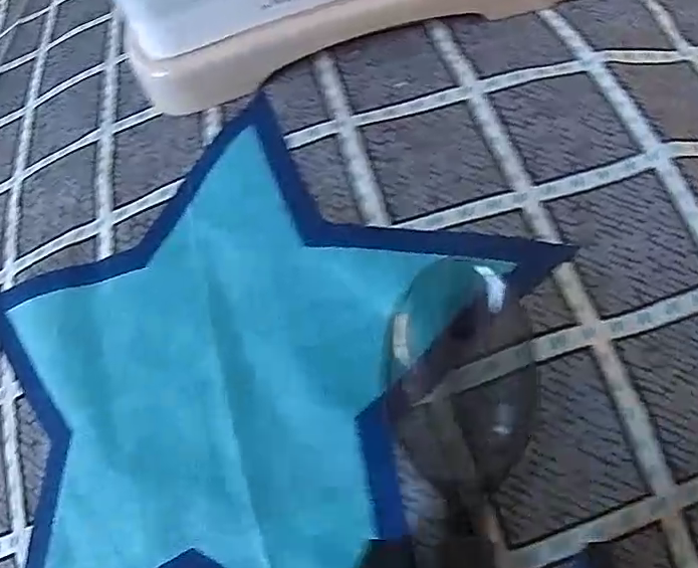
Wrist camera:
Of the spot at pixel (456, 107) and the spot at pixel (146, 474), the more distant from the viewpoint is the spot at pixel (456, 107).
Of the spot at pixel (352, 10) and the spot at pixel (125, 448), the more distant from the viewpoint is the spot at pixel (352, 10).
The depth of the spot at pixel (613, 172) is 15.7 cm.
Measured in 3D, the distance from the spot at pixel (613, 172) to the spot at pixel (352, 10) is 9.4 cm.
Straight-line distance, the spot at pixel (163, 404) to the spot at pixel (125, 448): 1.5 cm.
